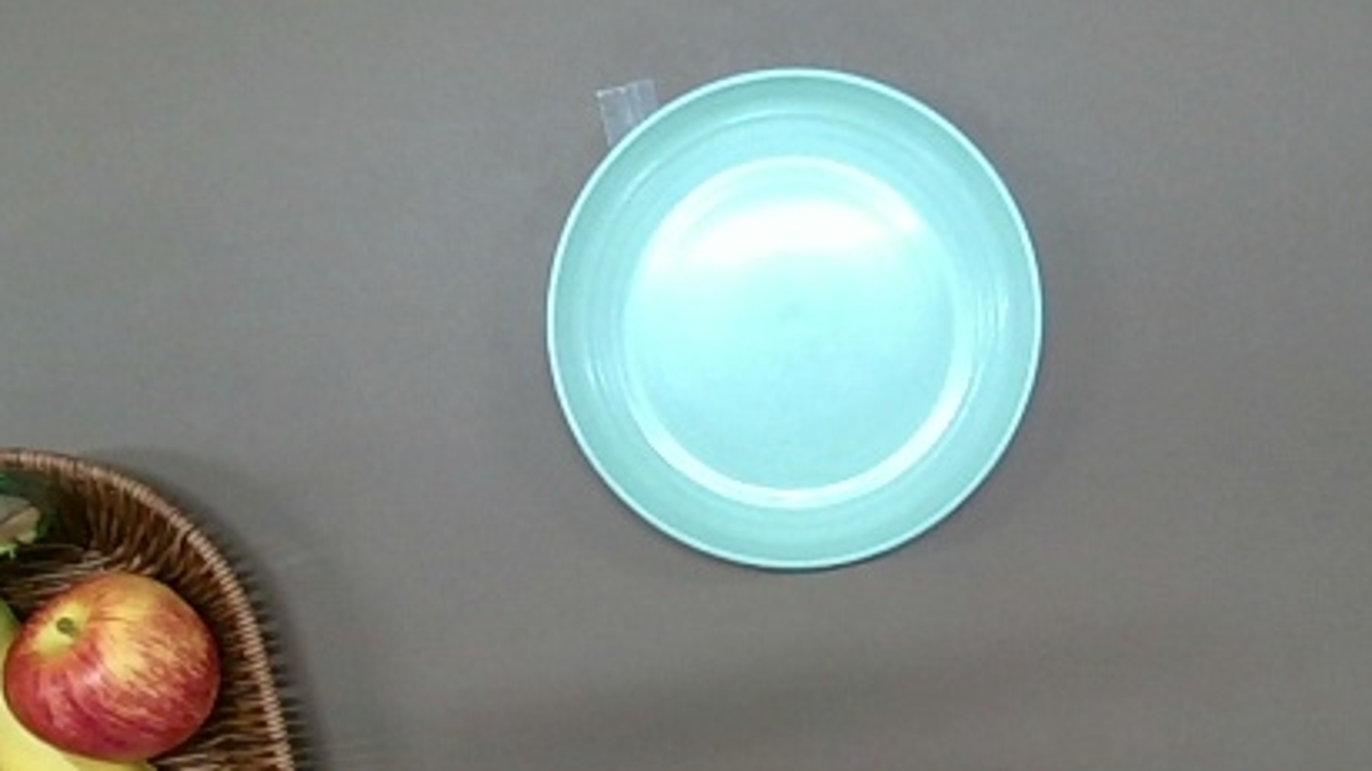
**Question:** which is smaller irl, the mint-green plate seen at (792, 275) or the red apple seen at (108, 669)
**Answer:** The red apple

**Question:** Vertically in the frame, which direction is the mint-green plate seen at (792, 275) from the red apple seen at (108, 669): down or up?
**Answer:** Up

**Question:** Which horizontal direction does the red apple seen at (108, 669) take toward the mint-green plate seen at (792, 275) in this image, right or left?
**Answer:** Right

